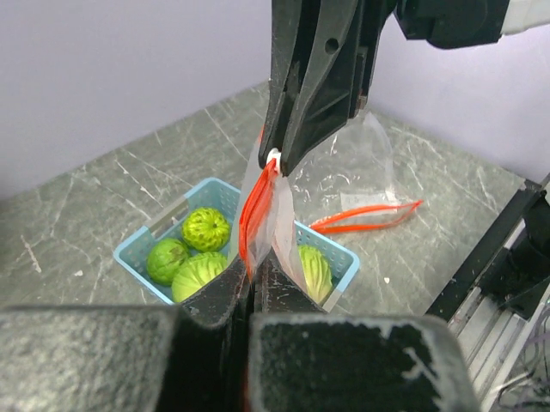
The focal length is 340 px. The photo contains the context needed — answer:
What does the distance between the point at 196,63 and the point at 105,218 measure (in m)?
0.426

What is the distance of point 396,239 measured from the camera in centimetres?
59.9

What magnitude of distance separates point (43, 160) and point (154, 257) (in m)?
0.385

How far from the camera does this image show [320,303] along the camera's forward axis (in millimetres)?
455

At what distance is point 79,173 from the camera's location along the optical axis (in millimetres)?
714

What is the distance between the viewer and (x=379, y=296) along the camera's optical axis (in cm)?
52.2

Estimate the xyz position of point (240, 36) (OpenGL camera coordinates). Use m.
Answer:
(-0.086, 0.435, -0.846)

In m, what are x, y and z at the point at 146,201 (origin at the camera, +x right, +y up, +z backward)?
(-0.251, 0.014, -0.661)

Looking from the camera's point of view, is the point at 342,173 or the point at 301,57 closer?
the point at 301,57

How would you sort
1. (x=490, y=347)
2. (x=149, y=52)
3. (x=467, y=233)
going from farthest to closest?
(x=149, y=52) > (x=467, y=233) > (x=490, y=347)

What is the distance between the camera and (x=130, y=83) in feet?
2.344

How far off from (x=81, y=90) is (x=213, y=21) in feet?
1.091

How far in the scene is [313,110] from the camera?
216 mm

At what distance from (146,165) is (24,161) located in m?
0.226

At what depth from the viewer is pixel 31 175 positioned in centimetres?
67.6

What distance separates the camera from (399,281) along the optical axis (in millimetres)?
540

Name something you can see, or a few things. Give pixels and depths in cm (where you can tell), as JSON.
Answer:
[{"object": "light blue basket", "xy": [164, 225], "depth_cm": 52.9}, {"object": "zipper", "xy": [255, 210]}]
